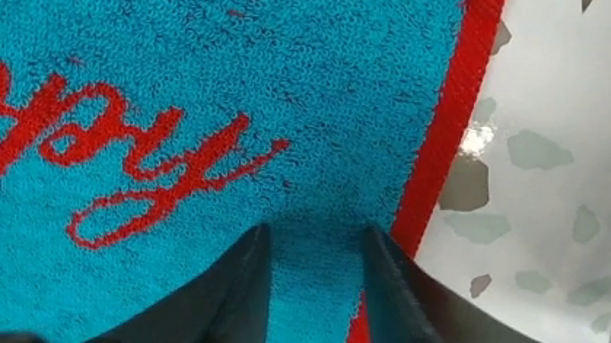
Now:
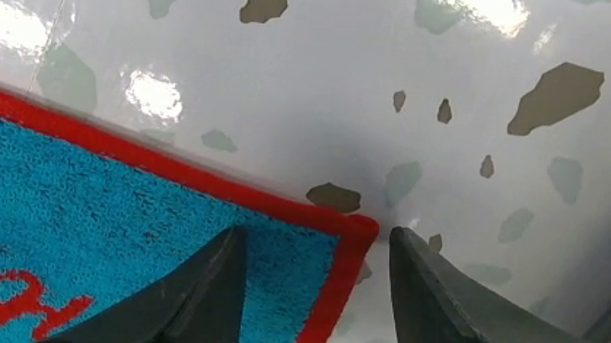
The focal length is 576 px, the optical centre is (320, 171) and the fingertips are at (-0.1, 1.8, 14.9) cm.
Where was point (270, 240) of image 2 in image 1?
out of view
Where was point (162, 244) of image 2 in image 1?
[251, 23]
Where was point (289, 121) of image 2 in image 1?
out of view
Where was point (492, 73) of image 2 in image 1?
out of view
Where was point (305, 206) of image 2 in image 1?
out of view
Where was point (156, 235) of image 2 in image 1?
[242, 12]
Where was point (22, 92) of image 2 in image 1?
out of view
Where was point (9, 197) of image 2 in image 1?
out of view
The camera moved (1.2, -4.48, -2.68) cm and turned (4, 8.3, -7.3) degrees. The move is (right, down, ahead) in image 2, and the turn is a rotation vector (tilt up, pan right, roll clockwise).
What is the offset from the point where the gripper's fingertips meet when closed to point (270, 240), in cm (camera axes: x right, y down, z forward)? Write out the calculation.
In image 1: out of view, so can't triangulate
Depth by eye ≈ 15.1 cm
Right of the camera = (x − centre x) × depth ÷ focal length = (270 − 320) × 15.1 ÷ 576 = -1.3 cm
Down from the camera = (y − centre y) × depth ÷ focal length = (240 − 171) × 15.1 ÷ 576 = 1.8 cm
Offset = (right, down, depth) − fingertips = (-1.3, 1.8, 15.1) − (-0.1, 1.8, 14.9) = (-1.2, 0.0, 0.2) cm
Would the fingertips close on that exact spot? yes
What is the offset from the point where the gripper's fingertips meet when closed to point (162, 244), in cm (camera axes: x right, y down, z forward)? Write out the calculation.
In image 1: (251, 23)
Lens distortion: small
Without the rotation = (251, 23) rotated by (-4, -8.3, 7.3) degrees = (184, 49)
Disparity in y = 49 − 244 = -195 px
Pixels from centre = 49 − 171 = -122 px
Depth = (focal length × move down − pixels from centre × move ahead) ÷ disparity = (576 × (-4.48) − (-122) × (-2.68)) ÷ (-195) = (-2580.48 − 326.96) ÷ (-195) = -2907.44 ÷ (-195) = 14.9 cm
Right of the camera = (x − centre x) × depth ÷ focal length = (162 − 320) × 14.9 ÷ 576 = -4.1 cm
Down from the camera = (y − centre y) × depth ÷ focal length = (244 − 171) × 14.9 ÷ 576 = 1.9 cm
Offset = (right, down, depth) − fingertips = (-4.1, 1.9, 14.9) − (-0.1, 1.8, 14.9) = (-4.0, 0.1, 0.0) cm
Would the fingertips close on that exact spot? maybe
